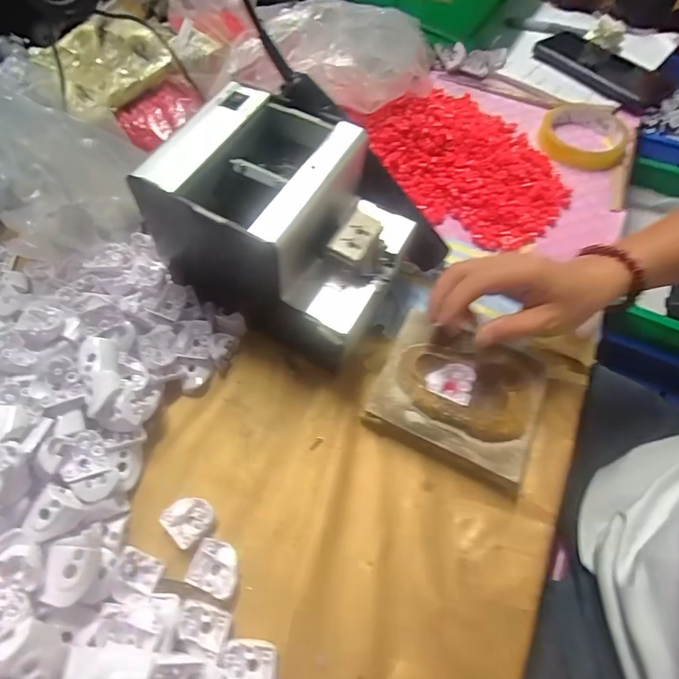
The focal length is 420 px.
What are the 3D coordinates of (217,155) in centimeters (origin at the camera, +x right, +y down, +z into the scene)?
(-8.9, -13.3, 29.0)

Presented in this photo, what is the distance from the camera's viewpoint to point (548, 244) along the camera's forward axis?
18.24 inches

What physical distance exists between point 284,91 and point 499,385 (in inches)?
11.83

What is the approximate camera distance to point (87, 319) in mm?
311

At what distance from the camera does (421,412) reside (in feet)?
1.117

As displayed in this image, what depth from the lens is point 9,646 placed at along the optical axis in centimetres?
20.6

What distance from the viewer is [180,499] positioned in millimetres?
308

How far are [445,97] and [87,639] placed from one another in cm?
64.3

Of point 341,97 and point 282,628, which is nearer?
point 282,628

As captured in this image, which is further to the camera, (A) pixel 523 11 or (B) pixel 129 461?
(A) pixel 523 11

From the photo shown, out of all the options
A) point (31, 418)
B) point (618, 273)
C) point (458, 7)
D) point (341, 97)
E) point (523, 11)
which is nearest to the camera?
point (31, 418)

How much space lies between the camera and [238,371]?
0.362 meters

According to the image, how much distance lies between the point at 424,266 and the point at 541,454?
0.180 m

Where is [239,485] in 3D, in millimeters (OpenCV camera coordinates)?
(-79, 111, 321)

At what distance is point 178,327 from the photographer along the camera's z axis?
35.7 centimetres

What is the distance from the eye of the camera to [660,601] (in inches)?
13.54

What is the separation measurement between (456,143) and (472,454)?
1.132 ft

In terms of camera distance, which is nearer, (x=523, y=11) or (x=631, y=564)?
(x=631, y=564)

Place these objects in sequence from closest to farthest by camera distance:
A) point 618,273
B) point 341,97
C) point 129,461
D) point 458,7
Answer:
point 129,461
point 618,273
point 341,97
point 458,7

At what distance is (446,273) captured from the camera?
33.5 centimetres

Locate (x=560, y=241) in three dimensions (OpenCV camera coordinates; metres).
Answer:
(0.221, -0.102, 0.466)

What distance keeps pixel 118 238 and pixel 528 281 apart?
0.381m

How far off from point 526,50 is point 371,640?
74.8 centimetres
